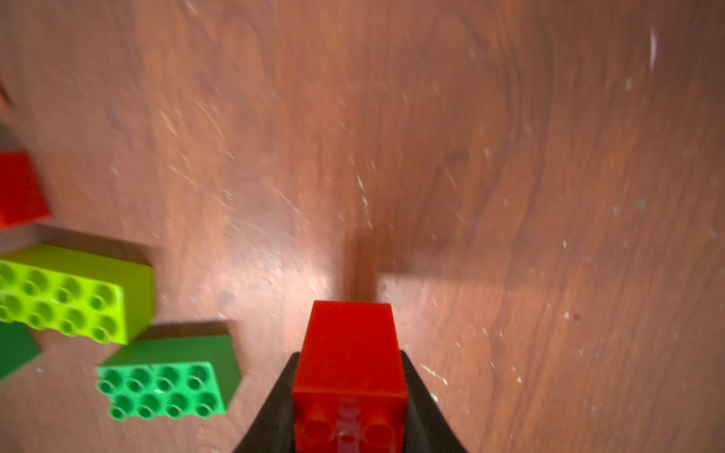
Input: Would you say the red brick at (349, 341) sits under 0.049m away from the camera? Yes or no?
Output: no
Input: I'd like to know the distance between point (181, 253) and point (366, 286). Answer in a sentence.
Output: The 3D distance between point (181, 253) and point (366, 286) comes to 0.096m.
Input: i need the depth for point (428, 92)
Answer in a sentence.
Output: The camera is separated from point (428, 92) by 0.106m.
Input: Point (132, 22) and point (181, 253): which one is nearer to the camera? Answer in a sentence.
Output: In this photo, of point (132, 22) and point (181, 253), the one closer to the camera is point (132, 22).
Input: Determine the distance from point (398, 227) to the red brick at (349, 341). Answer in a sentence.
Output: A straight line from point (398, 227) to the red brick at (349, 341) would be 0.058m long.
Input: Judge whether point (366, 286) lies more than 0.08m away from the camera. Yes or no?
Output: yes
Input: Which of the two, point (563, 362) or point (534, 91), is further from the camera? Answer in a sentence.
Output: Of point (563, 362) and point (534, 91), the more remote from the camera is point (563, 362).
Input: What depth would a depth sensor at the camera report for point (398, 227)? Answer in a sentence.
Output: The estimated depth of point (398, 227) from the camera is 0.121m.
